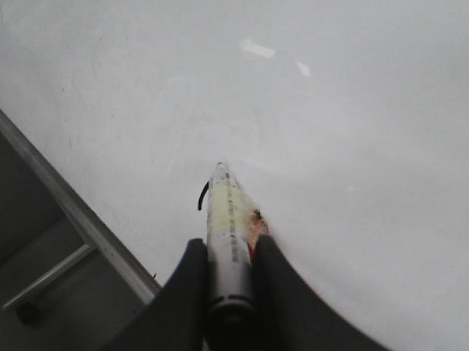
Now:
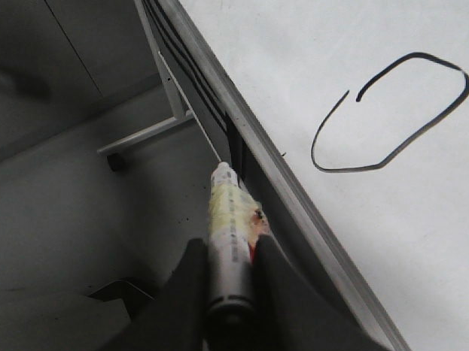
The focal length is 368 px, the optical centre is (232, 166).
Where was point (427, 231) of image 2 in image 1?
hidden
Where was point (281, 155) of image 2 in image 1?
[152, 276]
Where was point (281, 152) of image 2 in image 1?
[152, 273]
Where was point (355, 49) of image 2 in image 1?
[185, 163]
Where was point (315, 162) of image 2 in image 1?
hidden
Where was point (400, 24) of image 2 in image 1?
[210, 137]
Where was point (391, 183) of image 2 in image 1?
hidden
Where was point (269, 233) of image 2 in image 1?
on the gripper
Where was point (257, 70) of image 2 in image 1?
[113, 196]
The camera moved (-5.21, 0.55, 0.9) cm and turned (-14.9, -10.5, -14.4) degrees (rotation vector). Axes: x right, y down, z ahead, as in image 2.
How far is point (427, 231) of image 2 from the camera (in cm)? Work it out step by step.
In image 1: hidden, so can't triangulate
Estimated depth ≈ 19.8 cm
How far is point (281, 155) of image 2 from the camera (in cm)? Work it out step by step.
In image 1: (152, 276)
Lens distortion: small
With the camera's turn undone = (152, 276) rotated by (14.9, 10.5, 14.4) degrees = (210, 163)
Shift in x = 210 − 281 = -71 px
Pixels from centre = 210 − 232 = -22 px
Depth = (focal length × move right − pixels from centre × move ahead) ÷ shift = (368 × (-5.21) − (-22) × 0.9) ÷ (-71) = (-1917.28 − (-19.8)) ÷ (-71) = -1897.48 ÷ (-71) = 26.7 cm
